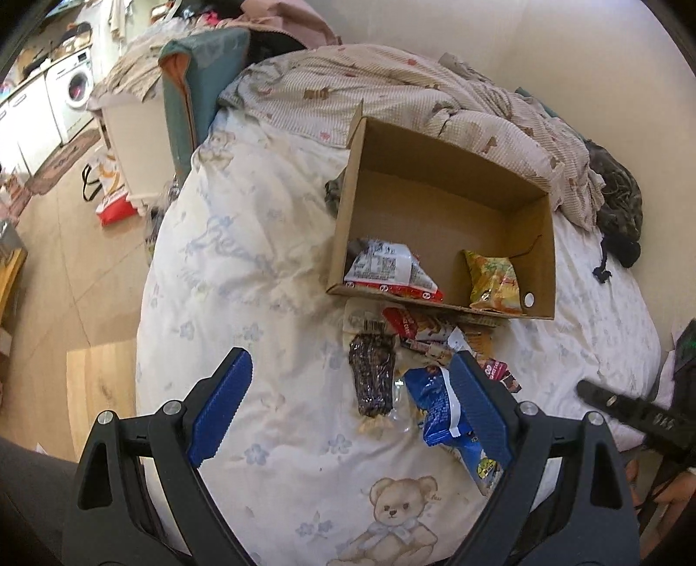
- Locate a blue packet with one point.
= (440,405)
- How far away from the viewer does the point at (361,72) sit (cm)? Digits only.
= 53.7
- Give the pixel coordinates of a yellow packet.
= (494,279)
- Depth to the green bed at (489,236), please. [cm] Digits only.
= can't see any green bed
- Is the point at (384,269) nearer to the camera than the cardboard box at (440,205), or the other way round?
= point at (384,269)
